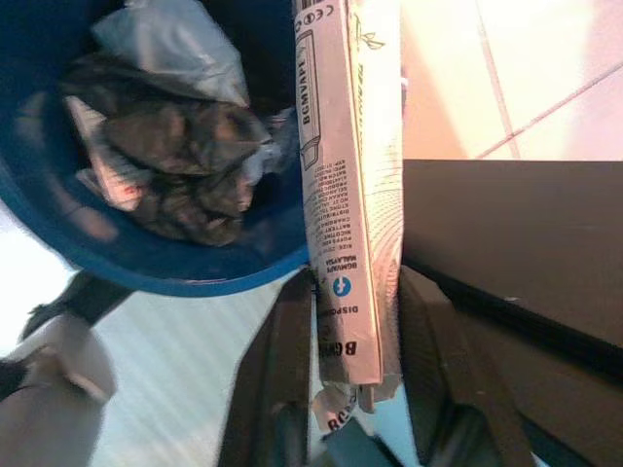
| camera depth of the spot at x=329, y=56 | 0.094 metres |
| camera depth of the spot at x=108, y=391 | 0.311 metres |
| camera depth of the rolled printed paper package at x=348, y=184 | 0.092 metres |
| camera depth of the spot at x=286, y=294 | 0.091 metres |
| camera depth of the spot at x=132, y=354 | 0.569 metres |
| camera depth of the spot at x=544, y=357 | 0.159 metres |
